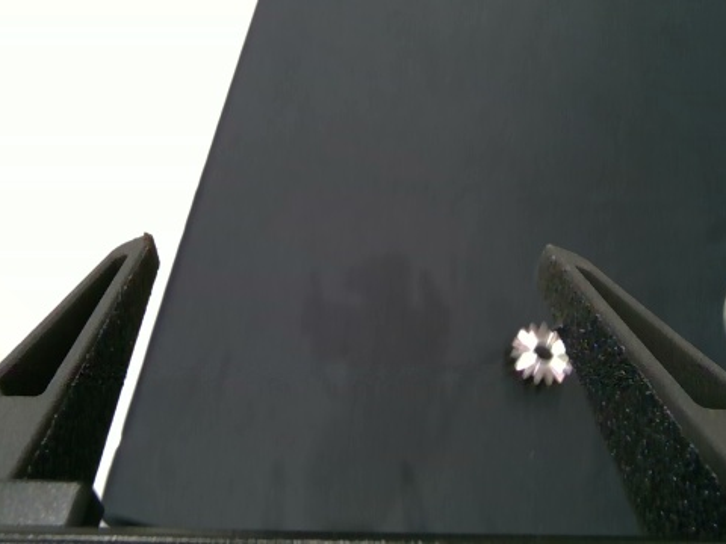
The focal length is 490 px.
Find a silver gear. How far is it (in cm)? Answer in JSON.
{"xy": [540, 355], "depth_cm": 42.0}
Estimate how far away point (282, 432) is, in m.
0.437
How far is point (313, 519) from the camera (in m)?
0.406
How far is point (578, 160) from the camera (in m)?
0.524
